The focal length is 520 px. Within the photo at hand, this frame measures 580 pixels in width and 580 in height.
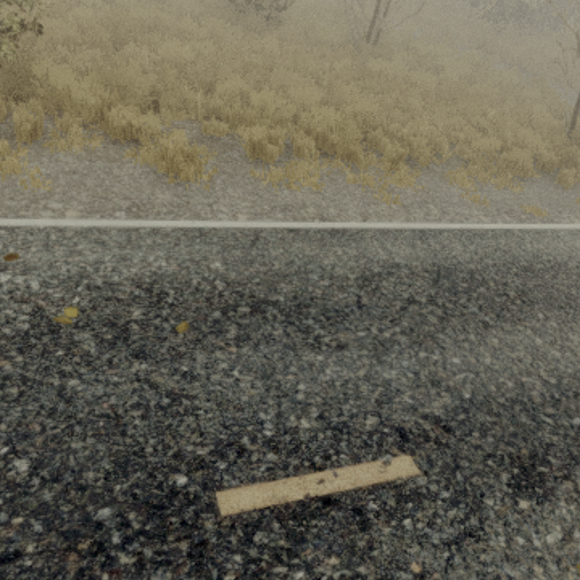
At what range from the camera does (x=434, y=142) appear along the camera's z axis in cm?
1034

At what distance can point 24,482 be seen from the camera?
9.87 feet

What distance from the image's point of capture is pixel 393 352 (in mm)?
4752

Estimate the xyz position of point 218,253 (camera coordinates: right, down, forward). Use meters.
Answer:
(-0.76, -0.35, 5.61)

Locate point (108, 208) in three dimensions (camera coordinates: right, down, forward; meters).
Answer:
(-2.12, -0.91, 6.25)

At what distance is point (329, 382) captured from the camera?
13.9 feet

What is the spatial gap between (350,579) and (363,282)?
334 cm

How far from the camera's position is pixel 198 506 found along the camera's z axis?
3090 millimetres

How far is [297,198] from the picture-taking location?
7524mm

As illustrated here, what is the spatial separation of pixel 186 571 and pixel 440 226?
5.92 meters

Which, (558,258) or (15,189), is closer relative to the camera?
(15,189)

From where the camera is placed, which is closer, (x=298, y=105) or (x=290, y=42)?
(x=298, y=105)

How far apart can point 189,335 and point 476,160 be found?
7.67 m

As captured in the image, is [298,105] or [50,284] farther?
[298,105]

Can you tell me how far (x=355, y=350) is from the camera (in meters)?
4.66

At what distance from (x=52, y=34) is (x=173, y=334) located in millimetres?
8239

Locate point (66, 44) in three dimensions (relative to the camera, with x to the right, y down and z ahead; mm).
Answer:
(-4146, -4473, 10377)

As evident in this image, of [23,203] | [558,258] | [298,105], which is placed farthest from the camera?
[298,105]

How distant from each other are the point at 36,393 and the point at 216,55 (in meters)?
9.71

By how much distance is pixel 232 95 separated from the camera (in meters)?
9.88

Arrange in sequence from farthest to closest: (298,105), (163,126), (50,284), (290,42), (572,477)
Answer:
(290,42) > (298,105) > (163,126) > (50,284) > (572,477)

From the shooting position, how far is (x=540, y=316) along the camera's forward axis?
5807mm

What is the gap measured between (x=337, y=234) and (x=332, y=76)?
6.74 meters
